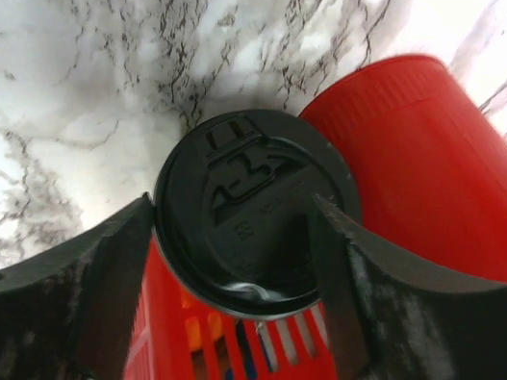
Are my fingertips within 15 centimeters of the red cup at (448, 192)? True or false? True.
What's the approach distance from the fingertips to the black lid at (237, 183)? Still 0.6 centimeters.
